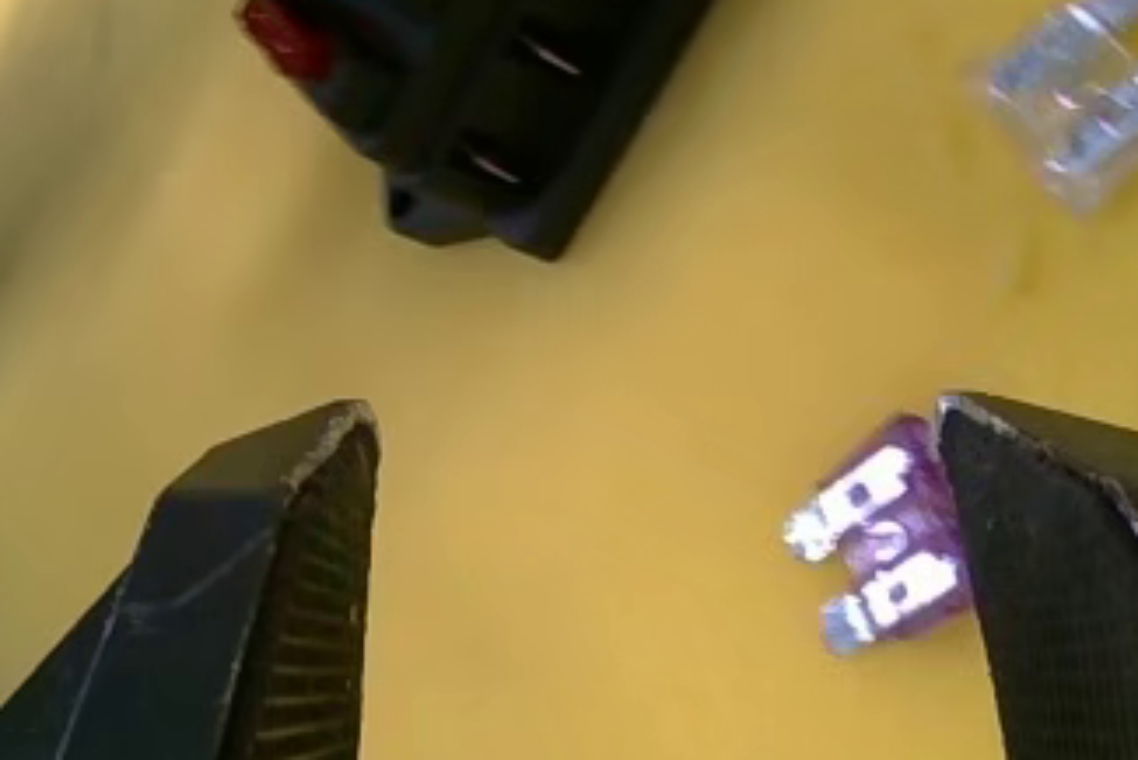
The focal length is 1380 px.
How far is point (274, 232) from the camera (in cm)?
22.5
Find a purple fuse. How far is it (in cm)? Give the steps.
Pixel: (884, 516)
Opposite edges: (851, 460), (906, 637)
Span in pixels = sqrt((906 - 851)^2 + (637 - 460)^2) = 185 px
True span ≈ 1.8 cm
Depth = focal length * true span / span in pixels = 1380 * 1.8 / 185 = 13.4 cm
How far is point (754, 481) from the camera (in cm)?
14.4
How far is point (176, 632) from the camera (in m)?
0.068
